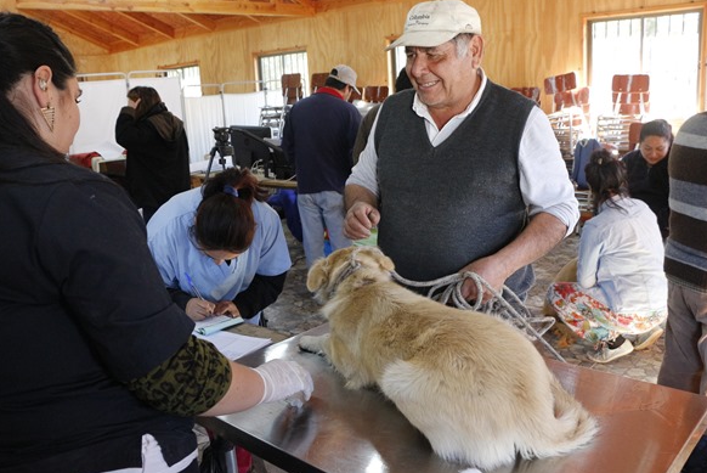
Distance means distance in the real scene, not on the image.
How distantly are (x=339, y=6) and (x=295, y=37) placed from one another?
5.03ft

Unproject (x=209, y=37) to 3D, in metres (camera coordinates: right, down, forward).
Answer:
(-3.73, -5.16, 16.50)

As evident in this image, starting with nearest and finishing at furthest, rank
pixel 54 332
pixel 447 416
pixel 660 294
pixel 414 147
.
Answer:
pixel 54 332, pixel 447 416, pixel 414 147, pixel 660 294

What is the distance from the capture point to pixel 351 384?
167 centimetres

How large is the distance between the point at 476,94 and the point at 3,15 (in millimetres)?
1387

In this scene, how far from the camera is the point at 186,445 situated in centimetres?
122

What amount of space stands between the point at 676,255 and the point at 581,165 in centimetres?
504

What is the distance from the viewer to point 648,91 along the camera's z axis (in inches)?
370

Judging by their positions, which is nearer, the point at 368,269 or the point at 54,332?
the point at 54,332

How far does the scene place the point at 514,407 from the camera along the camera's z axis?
49.9 inches

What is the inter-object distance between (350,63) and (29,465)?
508 inches

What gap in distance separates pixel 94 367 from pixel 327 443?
60cm

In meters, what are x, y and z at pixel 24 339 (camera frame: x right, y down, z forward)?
(-0.53, 0.17, 1.02)

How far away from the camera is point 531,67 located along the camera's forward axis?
10.9 meters

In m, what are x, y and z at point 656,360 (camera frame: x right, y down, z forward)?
(1.84, 0.75, 3.92)

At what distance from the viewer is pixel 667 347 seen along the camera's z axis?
2.45 m

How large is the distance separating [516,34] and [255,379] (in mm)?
10751

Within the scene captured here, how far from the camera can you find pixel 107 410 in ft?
3.62

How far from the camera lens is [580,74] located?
10357 mm

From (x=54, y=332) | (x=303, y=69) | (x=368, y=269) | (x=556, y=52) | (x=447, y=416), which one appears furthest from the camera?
(x=303, y=69)

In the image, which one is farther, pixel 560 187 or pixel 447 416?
pixel 560 187

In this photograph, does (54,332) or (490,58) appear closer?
(54,332)

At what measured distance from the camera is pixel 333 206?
206 inches
